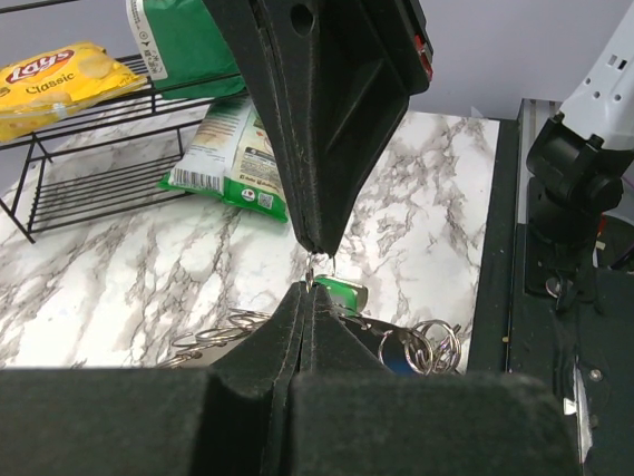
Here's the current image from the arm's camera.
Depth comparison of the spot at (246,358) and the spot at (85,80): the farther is the spot at (85,80).
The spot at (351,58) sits 173 mm from the camera.
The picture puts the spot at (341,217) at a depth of 169 mm.
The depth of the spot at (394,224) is 557 mm.
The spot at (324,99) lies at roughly 158 mm from the camera.
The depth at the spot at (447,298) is 472 mm.
